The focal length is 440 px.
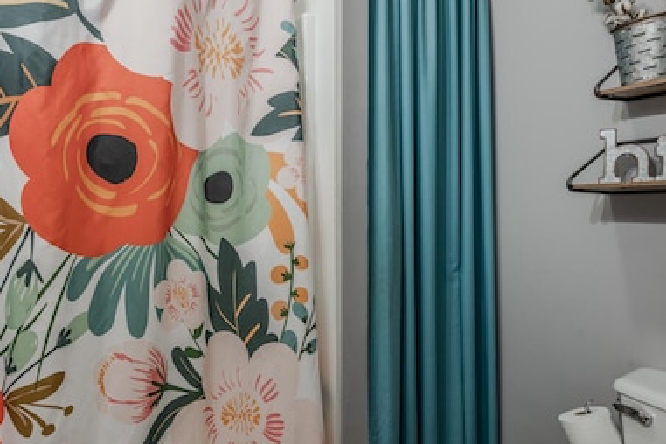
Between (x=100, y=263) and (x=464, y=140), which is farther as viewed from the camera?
(x=464, y=140)

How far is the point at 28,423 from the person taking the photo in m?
0.89

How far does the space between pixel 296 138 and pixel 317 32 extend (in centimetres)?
35

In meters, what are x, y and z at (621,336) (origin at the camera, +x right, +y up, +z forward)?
(0.83, -0.33, 1.37)

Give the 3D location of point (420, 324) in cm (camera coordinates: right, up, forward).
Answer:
(27, -33, 147)

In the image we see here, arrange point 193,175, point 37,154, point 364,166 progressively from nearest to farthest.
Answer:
point 37,154 → point 193,175 → point 364,166

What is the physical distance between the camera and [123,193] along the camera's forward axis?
989 mm

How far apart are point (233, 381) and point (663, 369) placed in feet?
3.85

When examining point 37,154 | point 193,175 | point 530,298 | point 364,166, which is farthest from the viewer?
point 530,298

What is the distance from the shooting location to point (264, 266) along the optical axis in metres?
1.21

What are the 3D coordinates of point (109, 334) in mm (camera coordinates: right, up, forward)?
(-530, -263, 988)

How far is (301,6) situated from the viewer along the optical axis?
53.7 inches

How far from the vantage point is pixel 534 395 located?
1.57 meters

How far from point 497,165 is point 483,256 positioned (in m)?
0.33

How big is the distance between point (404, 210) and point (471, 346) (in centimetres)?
54

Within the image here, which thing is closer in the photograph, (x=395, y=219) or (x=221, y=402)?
(x=221, y=402)

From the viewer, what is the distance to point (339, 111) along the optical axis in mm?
1250

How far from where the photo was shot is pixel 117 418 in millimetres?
994

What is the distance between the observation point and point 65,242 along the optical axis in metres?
0.93

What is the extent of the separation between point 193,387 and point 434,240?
0.86 metres

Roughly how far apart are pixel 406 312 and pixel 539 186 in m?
0.62

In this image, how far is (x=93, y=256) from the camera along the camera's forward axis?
964mm

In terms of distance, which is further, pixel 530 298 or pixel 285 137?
pixel 530 298
